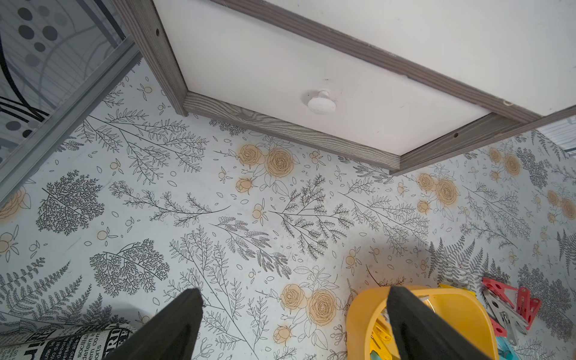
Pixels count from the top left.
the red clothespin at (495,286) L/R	right
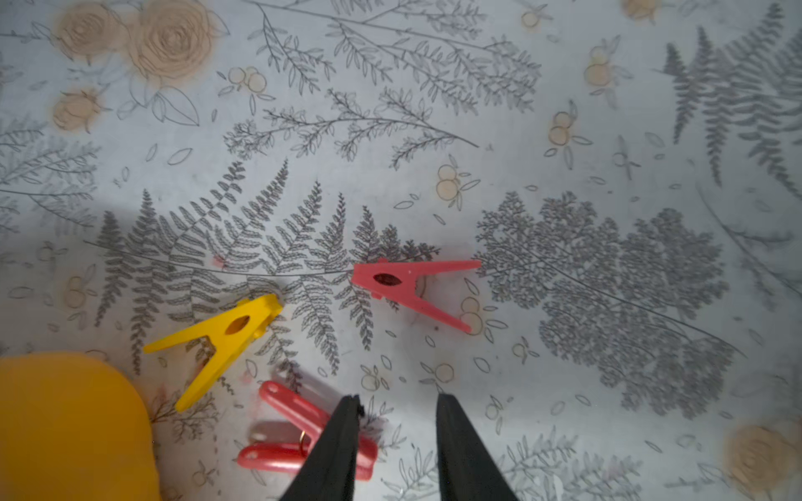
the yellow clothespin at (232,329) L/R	left
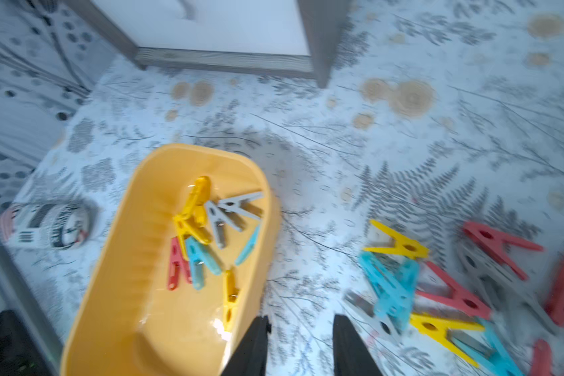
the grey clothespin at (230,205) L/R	left
